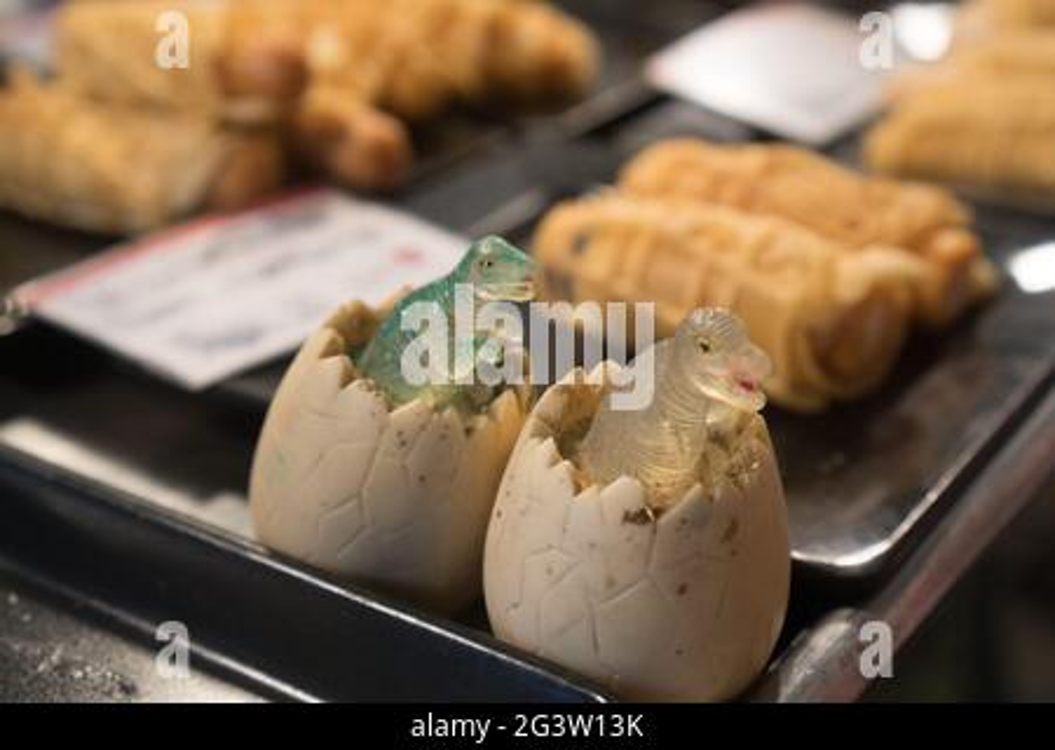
Tell me how wide the golden fried pastry at x=742, y=277 is. Report lengths in cm. Roughly is fine.
Answer:
5
How far off is the green toy dinosaur at x=486, y=287 from the golden fried pastry at x=742, y=277? Report lengths in cm. Roughly is fine.
Answer:
16
How much jaw opening does the dinosaur egg dessert at x=648, y=526 require? Report lengths in cm. Roughly is fine.
Answer:
6
Which has the larger depth value, the white paper sign at x=242, y=284 or the dinosaur egg dessert at x=648, y=526?
Answer:
white paper sign
